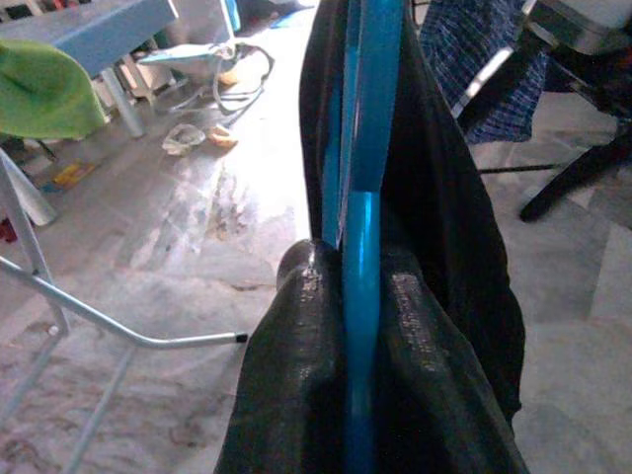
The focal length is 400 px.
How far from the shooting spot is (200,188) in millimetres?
1491

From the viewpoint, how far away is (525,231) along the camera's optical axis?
1044 millimetres

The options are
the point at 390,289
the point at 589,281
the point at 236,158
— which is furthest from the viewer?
the point at 236,158

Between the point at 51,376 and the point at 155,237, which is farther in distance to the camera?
the point at 155,237

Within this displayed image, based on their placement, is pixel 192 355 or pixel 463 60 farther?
pixel 192 355

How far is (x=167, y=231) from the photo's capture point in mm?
1333

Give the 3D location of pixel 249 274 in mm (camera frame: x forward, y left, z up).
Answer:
(1115, 195, -109)

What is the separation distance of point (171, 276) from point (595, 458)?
105.3 centimetres

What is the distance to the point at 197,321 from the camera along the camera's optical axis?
1.024m

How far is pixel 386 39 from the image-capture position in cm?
6.7

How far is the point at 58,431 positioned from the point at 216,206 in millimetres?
765

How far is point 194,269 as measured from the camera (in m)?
1.172

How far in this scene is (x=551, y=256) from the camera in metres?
0.973

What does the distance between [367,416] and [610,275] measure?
1.074 meters

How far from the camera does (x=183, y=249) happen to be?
4.104 feet

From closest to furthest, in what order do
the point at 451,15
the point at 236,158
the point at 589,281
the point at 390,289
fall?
1. the point at 390,289
2. the point at 451,15
3. the point at 589,281
4. the point at 236,158

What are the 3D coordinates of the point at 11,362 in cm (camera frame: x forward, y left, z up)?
(105.2, 81.2, -33.9)

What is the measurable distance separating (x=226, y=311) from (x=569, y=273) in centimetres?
83.6

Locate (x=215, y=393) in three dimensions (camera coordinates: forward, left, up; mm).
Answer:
(872, 227, -347)

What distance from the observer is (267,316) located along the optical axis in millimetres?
67

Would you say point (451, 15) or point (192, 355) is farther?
point (192, 355)

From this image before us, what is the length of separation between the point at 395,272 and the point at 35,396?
118.5 centimetres

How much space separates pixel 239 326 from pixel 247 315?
3.5 cm
